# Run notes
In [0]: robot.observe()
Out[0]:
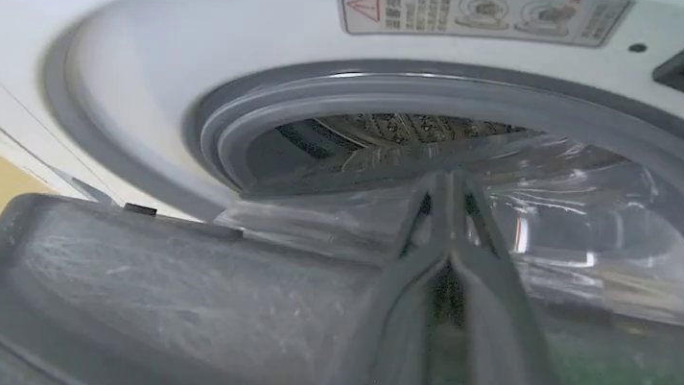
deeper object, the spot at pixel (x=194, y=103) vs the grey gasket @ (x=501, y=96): the spot at pixel (x=194, y=103)
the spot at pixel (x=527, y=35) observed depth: 132 mm
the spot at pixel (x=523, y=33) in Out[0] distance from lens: 132 mm
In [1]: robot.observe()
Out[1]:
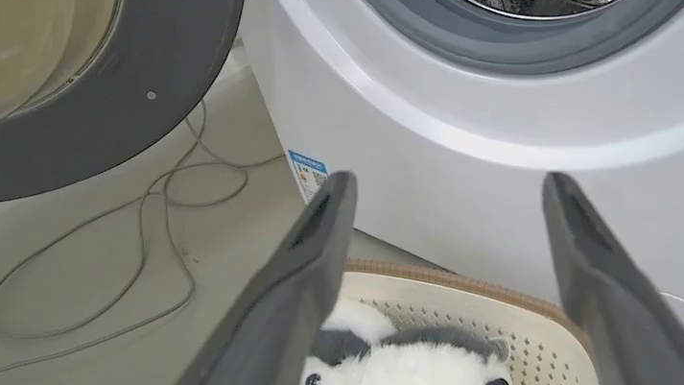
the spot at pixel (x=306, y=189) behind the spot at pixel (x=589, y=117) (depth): 361 mm
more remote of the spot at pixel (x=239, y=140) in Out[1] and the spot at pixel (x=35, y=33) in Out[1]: the spot at pixel (x=239, y=140) in Out[1]
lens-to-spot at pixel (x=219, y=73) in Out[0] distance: 202 mm
